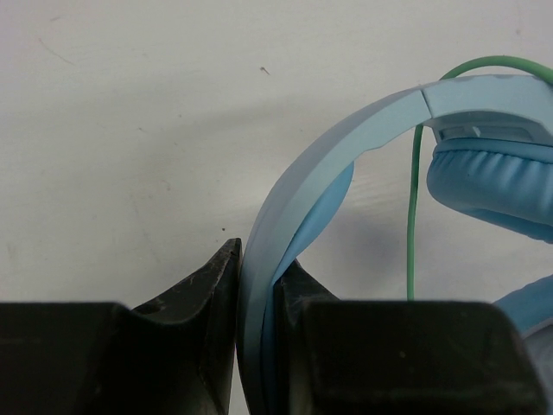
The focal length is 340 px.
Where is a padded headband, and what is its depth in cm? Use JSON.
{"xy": [308, 194], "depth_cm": 9.8}
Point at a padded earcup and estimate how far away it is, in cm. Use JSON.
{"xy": [496, 181], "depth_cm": 11.5}
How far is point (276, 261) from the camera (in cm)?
9.9
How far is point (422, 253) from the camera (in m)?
0.310
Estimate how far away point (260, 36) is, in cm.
31.8
